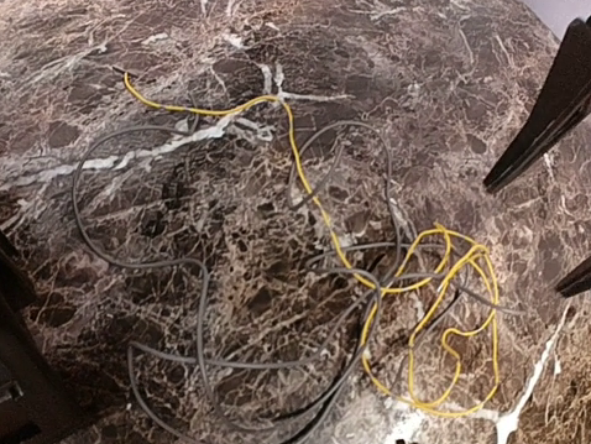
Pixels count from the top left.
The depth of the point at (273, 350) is 17.2 cm.
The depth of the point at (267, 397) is 16.3 cm.
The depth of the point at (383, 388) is 17.8 cm.
